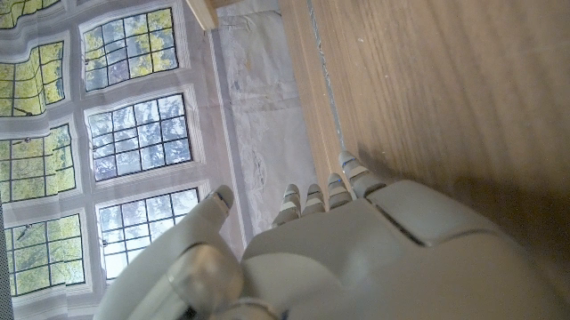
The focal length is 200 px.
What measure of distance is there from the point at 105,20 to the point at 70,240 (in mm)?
569

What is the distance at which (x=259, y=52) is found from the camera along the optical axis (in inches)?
21.22

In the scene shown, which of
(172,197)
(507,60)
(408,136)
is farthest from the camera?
(172,197)

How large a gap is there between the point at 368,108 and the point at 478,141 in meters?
0.09

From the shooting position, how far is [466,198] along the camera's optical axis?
0.09 metres

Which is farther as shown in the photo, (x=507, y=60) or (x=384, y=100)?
(x=384, y=100)

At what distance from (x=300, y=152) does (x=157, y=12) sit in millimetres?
533

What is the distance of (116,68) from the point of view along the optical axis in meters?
0.55

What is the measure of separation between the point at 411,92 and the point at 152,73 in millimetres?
622

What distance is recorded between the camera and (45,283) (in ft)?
1.80

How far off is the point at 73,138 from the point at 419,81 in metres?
0.78

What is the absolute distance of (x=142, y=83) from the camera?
1.748 ft

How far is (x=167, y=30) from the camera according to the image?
0.54m

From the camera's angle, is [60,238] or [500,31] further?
[60,238]

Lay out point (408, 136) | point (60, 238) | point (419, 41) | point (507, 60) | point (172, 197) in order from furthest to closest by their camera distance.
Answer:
point (60, 238) > point (172, 197) > point (408, 136) > point (419, 41) > point (507, 60)

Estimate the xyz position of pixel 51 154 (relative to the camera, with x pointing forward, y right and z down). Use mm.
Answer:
(569, -659, -29)

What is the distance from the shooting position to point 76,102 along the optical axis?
0.55m

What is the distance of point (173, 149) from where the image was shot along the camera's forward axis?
51.3cm

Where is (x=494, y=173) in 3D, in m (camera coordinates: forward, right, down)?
(0.077, 0.084, 0.003)

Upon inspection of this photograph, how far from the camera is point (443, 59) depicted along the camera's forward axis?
0.09m

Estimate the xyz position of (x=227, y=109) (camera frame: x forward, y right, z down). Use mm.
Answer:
(520, -139, -134)

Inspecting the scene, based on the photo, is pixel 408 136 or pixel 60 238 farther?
pixel 60 238

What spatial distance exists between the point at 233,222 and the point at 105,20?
638 mm
